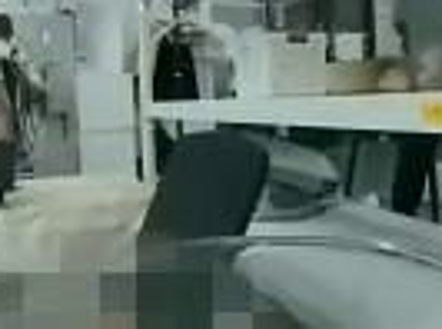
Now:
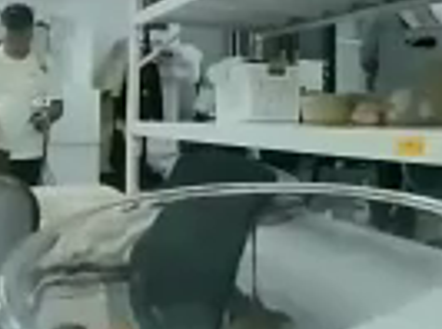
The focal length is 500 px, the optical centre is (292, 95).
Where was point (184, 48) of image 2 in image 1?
[216, 26]
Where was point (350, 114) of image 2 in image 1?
[377, 80]
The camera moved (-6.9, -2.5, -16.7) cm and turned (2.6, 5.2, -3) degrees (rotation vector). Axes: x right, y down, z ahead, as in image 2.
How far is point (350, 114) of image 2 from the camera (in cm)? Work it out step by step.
Match in image 1: (377, 80)
Lens distortion: small
With the camera's turn undone = (377, 80) rotated by (-2.6, -5.2, 3) degrees = (331, 106)
Shift in x = 331 - 350 = -19 px
Pixels from centre = 331 - 292 = 39 px
Depth = (focal length * move right - pixels from centre * move ahead) / shift = (500 * (-6.9) - 39 * (-16.7)) / (-19) = (-3450 - (-651.3)) / (-19) = -2798.7 / (-19) = 147.3 cm
